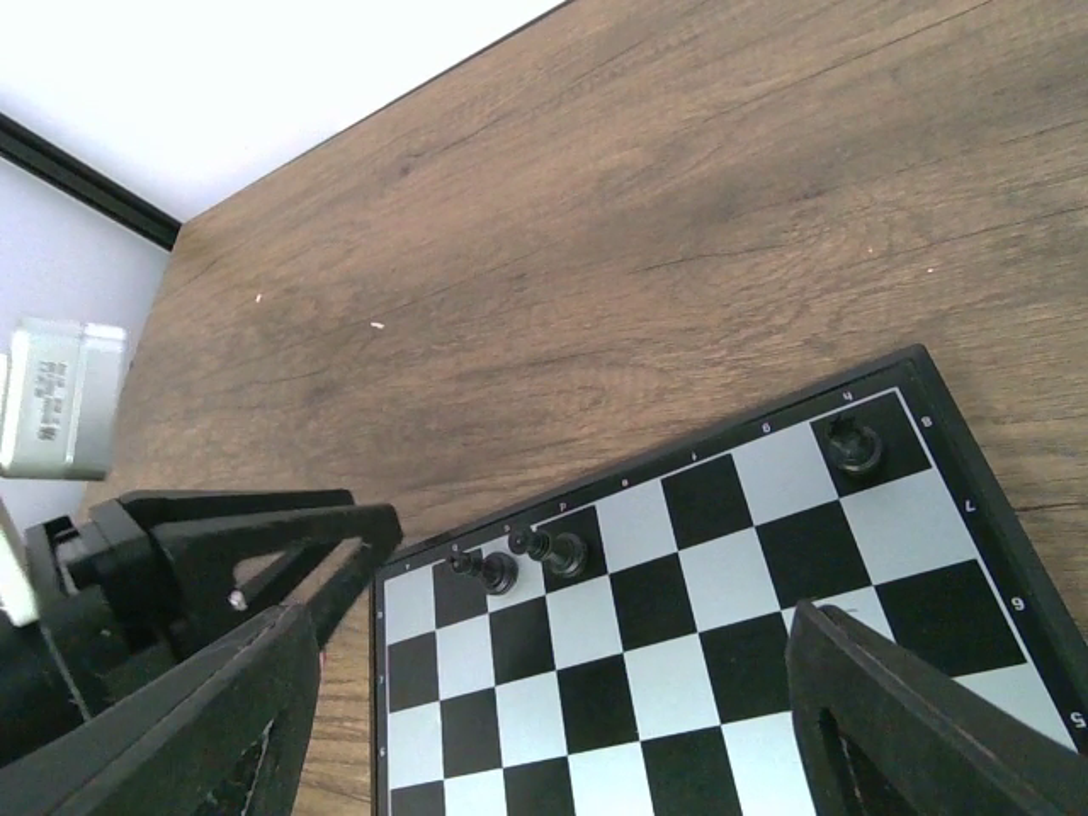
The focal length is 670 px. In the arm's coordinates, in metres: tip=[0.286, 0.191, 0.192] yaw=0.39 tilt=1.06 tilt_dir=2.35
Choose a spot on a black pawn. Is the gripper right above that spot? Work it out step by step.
Black pawn: at (497, 570)
Spot straight below the gripper: (841, 717)
Offset right in the image ≈ -0.128 m
Offset up in the image ≈ 0.063 m
Image right, in the arm's axes = (cos(yaw), sin(yaw)) = (cos(0.39), sin(0.39)) = (0.925, 0.380)
Image up, in the arm's axes = (-sin(yaw), cos(yaw)) = (-0.380, 0.925)
Move = offset right × image right + offset up × image up = -0.128 × (0.925, 0.380) + 0.063 × (-0.380, 0.925) = (-0.142, 0.010) m
Target = tip + move = (0.286, 0.191) + (-0.142, 0.010) = (0.144, 0.201) m
Length of the move = √((-0.142)² + 0.010²) = 0.142 m
Lined up (within 0.02 m)? 0.142 ≥ 0.02, so no
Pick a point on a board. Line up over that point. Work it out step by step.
Board: at (621, 687)
Spot straight below the gripper: (841, 717)
Offset right in the image ≈ -0.074 m
Offset up in the image ≈ 0.012 m
Image right, in the arm's axes = (cos(yaw), sin(yaw)) = (cos(0.39), sin(0.39)) = (0.925, 0.380)
Image up, in the arm's axes = (-sin(yaw), cos(yaw)) = (-0.380, 0.925)
Move = offset right × image right + offset up × image up = -0.074 × (0.925, 0.380) + 0.012 × (-0.380, 0.925) = (-0.073, -0.017) m
Target = tip + move = (0.286, 0.191) + (-0.073, -0.017) = (0.213, 0.174) m
Length of the move = √((-0.073)² + (-0.017)²) = 0.075 m
Lined up already (within 0.02 m)? 0.075 ≥ 0.02, so no
